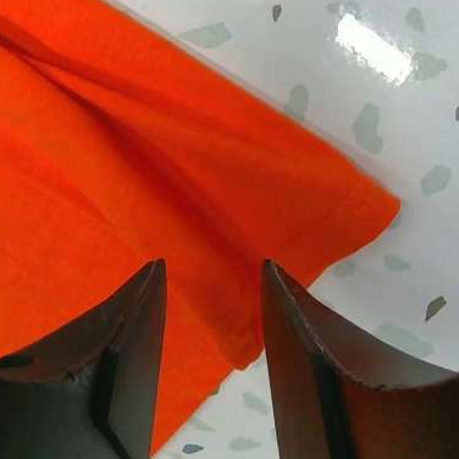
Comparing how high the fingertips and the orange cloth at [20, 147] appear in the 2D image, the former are lower.
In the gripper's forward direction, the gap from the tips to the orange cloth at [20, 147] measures 62 millimetres.
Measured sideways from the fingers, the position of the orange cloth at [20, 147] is 78 millimetres to the left.
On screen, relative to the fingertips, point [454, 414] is lower.
